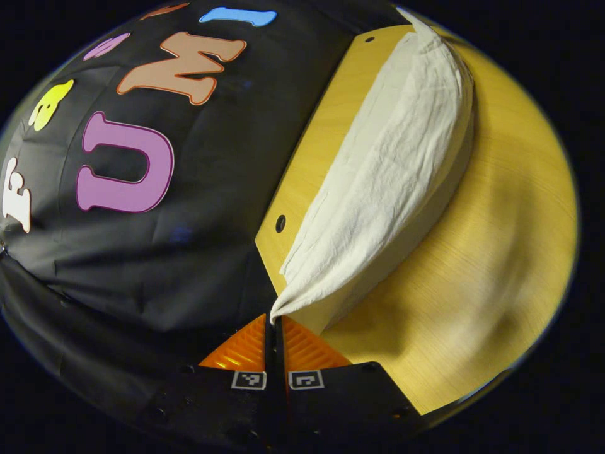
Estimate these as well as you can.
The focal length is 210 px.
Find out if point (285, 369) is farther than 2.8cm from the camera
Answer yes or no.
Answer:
yes
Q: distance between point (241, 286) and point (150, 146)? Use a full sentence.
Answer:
distance from point (241, 286) to point (150, 146) is roughly 61.3cm
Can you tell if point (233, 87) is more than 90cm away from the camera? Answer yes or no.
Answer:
no
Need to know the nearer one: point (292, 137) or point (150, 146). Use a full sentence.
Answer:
Between point (292, 137) and point (150, 146), the one closer to the camera is point (150, 146).
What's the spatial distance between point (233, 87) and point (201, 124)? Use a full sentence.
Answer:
From point (233, 87) to point (201, 124) it is 15.8cm.
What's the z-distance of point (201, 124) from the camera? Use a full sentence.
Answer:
The distance between the lens and point (201, 124) is 42.6cm.
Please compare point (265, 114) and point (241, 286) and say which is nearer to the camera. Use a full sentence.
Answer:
Weighing point (265, 114) against point (241, 286) for camera distance, the nearer is point (265, 114).
